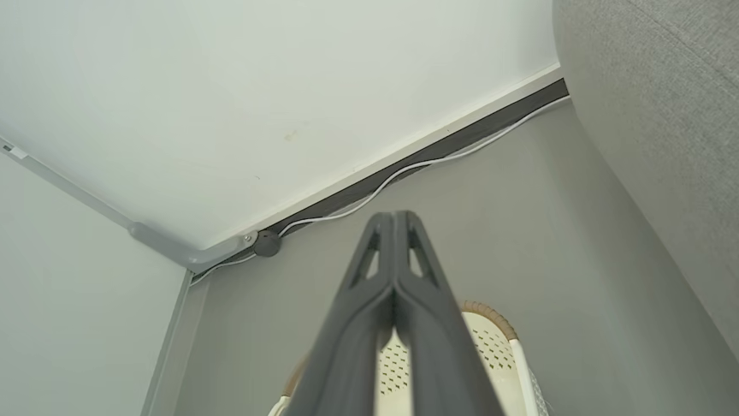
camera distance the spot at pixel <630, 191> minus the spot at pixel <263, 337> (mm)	-360
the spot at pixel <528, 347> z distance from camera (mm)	474
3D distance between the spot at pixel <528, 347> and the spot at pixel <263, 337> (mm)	454
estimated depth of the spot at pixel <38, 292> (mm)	649
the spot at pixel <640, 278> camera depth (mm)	440
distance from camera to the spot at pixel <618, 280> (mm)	453
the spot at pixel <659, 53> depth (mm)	241
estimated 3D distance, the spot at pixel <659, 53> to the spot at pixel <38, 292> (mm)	822
